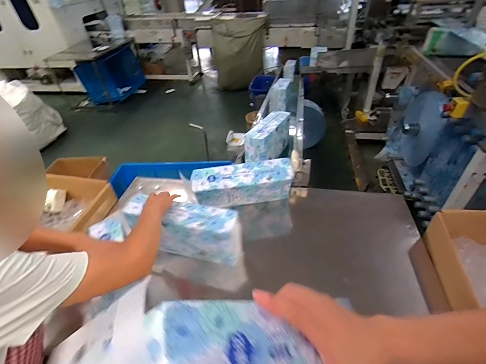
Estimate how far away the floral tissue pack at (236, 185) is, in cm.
94.3
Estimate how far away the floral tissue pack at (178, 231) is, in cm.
82.4
